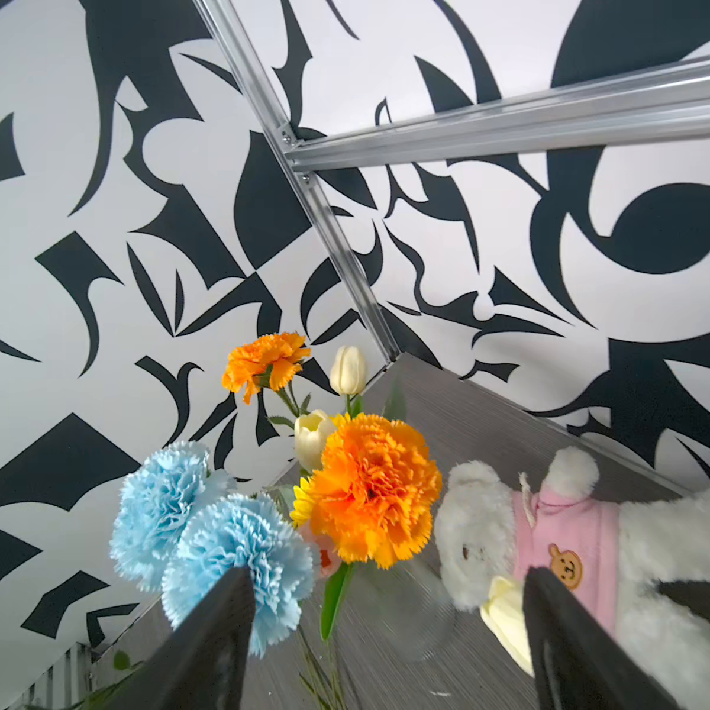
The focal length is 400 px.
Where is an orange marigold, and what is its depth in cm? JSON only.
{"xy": [364, 501], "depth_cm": 20.7}
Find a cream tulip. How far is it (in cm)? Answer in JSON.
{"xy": [348, 371], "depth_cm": 36.1}
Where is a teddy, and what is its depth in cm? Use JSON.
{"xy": [612, 548], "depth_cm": 36.4}
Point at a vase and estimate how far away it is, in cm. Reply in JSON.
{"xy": [411, 629], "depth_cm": 41.9}
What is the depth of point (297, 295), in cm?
72.4
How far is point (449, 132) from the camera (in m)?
0.358
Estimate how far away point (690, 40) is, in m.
0.231
